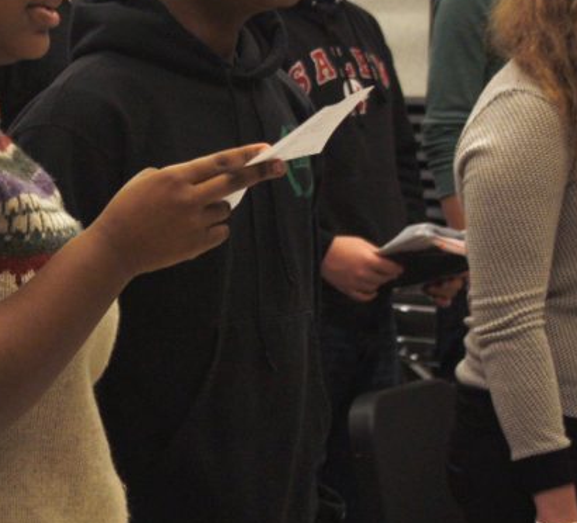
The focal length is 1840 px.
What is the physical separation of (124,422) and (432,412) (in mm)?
1468

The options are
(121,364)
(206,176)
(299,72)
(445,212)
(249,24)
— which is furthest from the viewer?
(445,212)

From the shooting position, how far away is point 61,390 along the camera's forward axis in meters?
1.56

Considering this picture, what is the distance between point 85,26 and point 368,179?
62.1 inches

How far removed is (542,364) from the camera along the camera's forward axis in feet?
8.47

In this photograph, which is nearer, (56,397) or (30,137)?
(56,397)

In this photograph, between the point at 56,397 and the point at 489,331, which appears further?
the point at 489,331

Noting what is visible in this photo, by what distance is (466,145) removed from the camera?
2696mm

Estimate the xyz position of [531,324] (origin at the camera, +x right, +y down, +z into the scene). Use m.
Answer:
(0.34, 0.09, 2.60)

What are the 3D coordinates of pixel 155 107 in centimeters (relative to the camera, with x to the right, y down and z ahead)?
(-16, -18, 219)

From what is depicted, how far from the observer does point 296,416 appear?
221cm

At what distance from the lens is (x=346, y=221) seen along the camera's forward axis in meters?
3.75

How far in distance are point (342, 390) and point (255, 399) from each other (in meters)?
1.76

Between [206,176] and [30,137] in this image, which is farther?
[30,137]

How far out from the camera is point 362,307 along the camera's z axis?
12.7 feet

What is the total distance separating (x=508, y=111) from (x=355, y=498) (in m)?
1.61

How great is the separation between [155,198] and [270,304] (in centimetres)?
73

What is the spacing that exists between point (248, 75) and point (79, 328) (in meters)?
0.87

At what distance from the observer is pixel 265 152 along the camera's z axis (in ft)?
4.99

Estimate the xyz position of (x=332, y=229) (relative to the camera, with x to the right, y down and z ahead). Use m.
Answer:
(0.09, -0.06, 3.73)

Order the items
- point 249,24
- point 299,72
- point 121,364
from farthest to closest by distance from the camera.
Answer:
point 299,72
point 249,24
point 121,364

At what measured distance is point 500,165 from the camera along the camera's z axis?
2.61 m

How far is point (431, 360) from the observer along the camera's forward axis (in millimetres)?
5532
